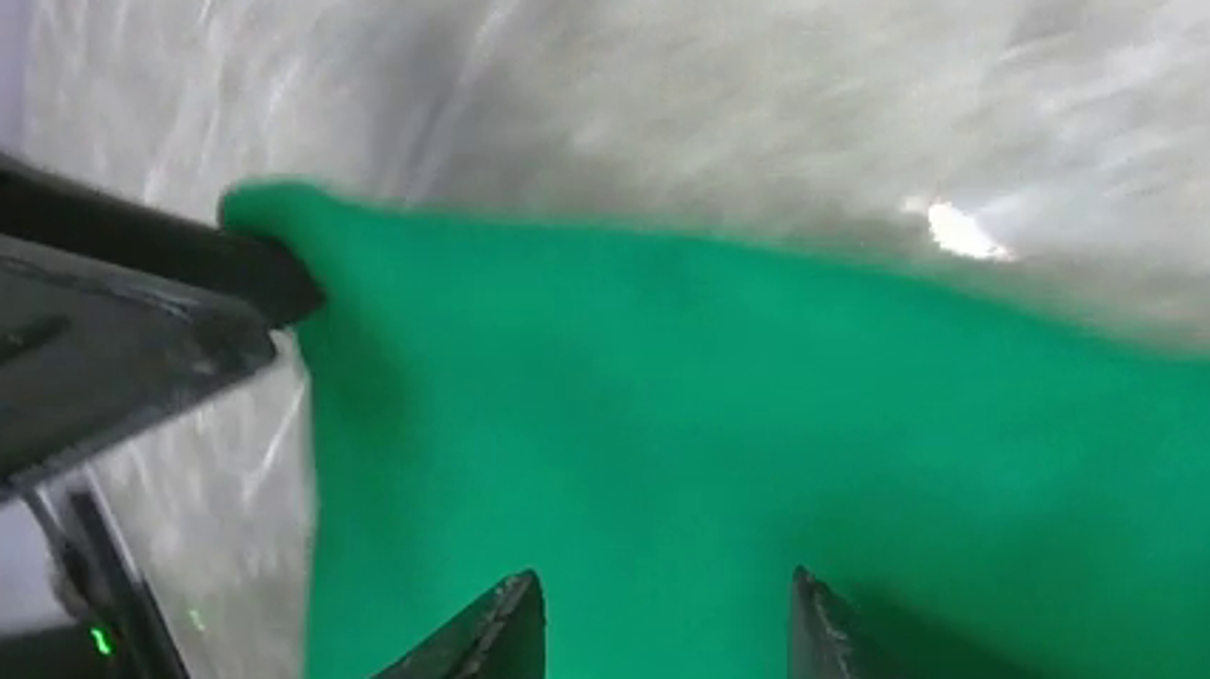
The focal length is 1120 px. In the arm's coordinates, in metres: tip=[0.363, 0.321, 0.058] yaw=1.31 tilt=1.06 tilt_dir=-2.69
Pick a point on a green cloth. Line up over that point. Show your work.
Green cloth: at (651, 419)
Going straight down, the gripper lands at: (853, 558)
Offset right in the picture: about -0.044 m
Offset up in the picture: about 0.018 m
Picture right, in the arm's axes = (cos(yaw), sin(yaw)) = (cos(1.31), sin(1.31)) = (0.258, 0.966)
Picture up, in the arm's axes = (-sin(yaw), cos(yaw)) = (-0.966, 0.258)
Move = offset right * picture right + offset up * picture up = -0.044 * (0.258, 0.966) + 0.018 * (-0.966, 0.258) = (-0.029, -0.038) m
Target = tip + move = (0.363, 0.321) + (-0.029, -0.038) = (0.334, 0.283) m
Distance to move = sqrt((-0.029)^2 + (-0.038)^2) = 0.048 m
Lined up to begin with (within 0.02 m)? 0.048 >= 0.02, so no
